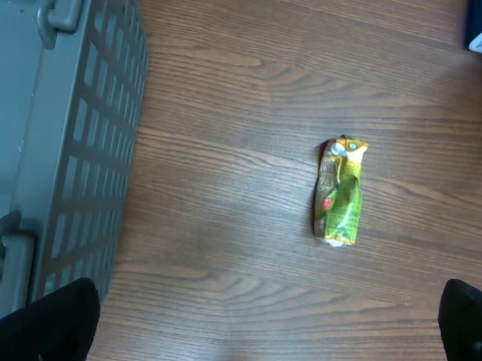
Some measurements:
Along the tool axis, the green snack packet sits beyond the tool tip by 274 mm.
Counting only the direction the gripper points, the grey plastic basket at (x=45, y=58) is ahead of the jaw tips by 113 mm.
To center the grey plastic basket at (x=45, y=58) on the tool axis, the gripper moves 117 mm to the left and 55 mm up.
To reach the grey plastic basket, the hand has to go left.
